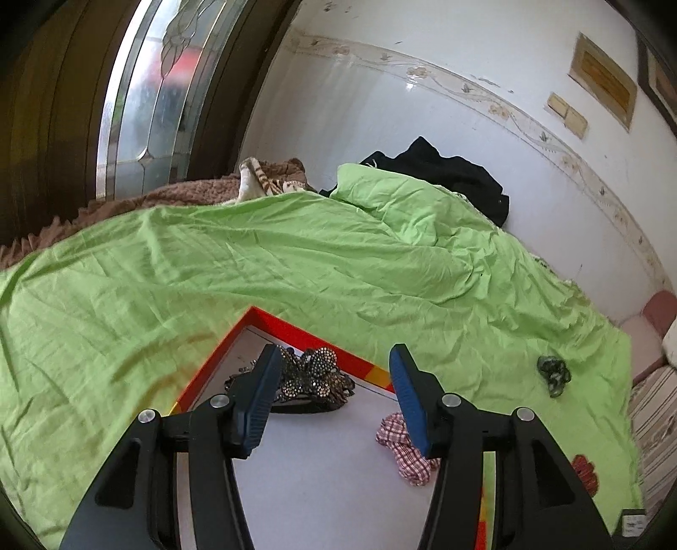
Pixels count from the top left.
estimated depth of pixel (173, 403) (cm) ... 14.5
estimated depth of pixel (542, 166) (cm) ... 58.5
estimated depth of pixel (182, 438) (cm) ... 5.9
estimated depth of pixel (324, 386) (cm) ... 17.8
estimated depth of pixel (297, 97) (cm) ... 81.0
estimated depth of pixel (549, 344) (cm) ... 45.7
